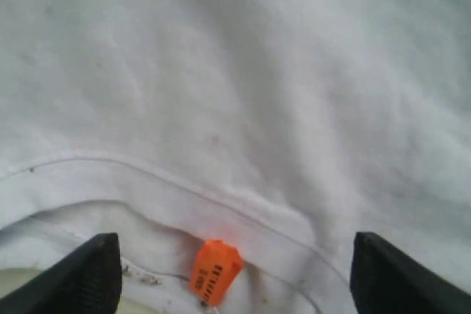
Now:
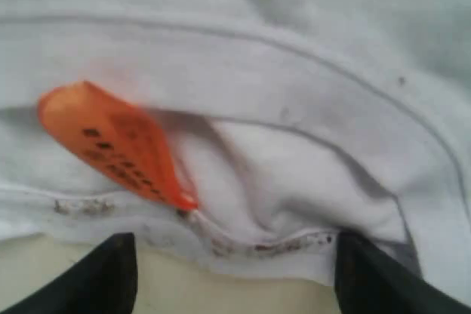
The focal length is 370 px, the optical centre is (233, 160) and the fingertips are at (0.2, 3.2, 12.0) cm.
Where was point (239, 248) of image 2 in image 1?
out of view
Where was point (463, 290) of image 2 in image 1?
out of view
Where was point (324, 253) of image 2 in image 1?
out of view
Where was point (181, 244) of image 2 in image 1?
out of view
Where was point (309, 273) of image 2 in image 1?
out of view
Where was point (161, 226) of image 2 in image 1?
[181, 305]
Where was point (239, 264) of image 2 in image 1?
out of view
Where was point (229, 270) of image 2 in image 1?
out of view
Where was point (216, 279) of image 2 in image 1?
out of view
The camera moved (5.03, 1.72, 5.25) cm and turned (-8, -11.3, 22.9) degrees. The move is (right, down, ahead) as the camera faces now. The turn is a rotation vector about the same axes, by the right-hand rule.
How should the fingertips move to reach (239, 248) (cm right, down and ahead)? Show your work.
Match in image 1: out of view, so can't triangulate
Depth ≈ 10.0 cm
Right of the camera = (x - centre x) × depth / focal length = (239 - 233) × 10.0 / 370 = 0.2 cm
Down from the camera = (y - centre y) × depth / focal length = (248 - 160) × 10.0 / 370 = 2.4 cm
Offset = (right, down, depth) - fingertips = (0.2, 2.4, 10.0) - (0.2, 3.2, 12.0) = (0.0, -0.8, -2.0) cm
If I closed now, would that point be between the fingertips? maybe
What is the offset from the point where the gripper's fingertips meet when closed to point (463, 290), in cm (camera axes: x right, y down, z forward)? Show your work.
Match in image 1: out of view, so can't triangulate
Depth ≈ 10.0 cm
Right of the camera = (x - centre x) × depth / focal length = (463 - 233) × 10.0 / 370 = 6.2 cm
Down from the camera = (y - centre y) × depth / focal length = (290 - 160) × 10.0 / 370 = 3.5 cm
Offset = (right, down, depth) - fingertips = (6.2, 3.5, 10.0) - (0.2, 3.2, 12.0) = (6.0, 0.3, -2.0) cm
If I closed now, would that point be between the fingertips? no
